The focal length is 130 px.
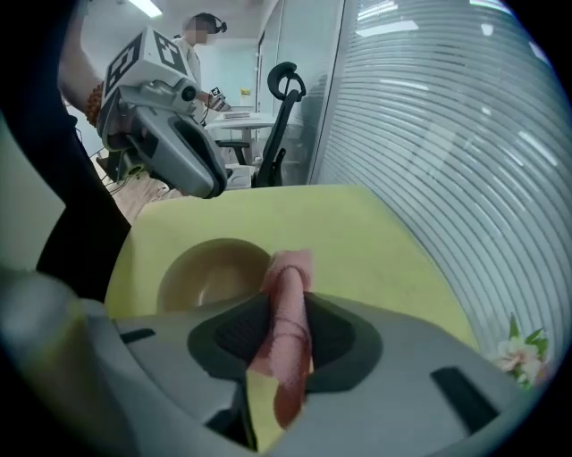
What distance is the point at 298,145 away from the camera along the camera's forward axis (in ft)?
2.492

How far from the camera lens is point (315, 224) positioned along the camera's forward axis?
0.814ft

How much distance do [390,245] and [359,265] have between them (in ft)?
0.327

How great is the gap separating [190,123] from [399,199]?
1.461 feet

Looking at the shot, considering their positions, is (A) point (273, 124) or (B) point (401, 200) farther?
(A) point (273, 124)

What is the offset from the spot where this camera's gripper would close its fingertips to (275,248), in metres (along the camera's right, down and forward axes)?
(-0.009, -0.020, 0.097)

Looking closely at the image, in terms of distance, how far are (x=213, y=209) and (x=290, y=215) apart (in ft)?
0.505

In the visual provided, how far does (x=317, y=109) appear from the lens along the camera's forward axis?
1.639ft

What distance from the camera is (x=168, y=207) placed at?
24.0 cm

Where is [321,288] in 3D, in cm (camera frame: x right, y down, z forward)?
(4.6, 8.1, 16.4)

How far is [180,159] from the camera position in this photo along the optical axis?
0.082 m

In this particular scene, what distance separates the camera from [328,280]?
17.4 centimetres

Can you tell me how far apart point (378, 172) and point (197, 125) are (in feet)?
1.451

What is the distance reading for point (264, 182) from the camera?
0.675m

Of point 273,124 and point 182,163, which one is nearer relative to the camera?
point 182,163

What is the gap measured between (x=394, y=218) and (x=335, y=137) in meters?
0.421

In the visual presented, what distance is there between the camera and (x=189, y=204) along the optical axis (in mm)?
251

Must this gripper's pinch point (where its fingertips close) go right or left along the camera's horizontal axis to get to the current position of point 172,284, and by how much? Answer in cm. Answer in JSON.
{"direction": "left", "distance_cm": 12.1}

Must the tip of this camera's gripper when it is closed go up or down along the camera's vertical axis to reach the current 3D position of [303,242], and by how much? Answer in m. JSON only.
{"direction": "up", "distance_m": 0.028}

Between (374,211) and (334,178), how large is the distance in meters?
0.319

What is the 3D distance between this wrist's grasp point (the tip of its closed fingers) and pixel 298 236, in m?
0.128

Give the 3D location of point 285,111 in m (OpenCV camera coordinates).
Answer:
(-0.003, -0.417, 0.395)

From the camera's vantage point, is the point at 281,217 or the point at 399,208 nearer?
the point at 281,217

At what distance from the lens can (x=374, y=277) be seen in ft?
0.588

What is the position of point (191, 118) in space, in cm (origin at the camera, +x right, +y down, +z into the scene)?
(-11.9, -13.7, 12.1)

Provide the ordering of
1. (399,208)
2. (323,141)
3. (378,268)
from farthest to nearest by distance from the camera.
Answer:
(323,141)
(399,208)
(378,268)

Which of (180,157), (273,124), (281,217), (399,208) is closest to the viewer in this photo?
(180,157)
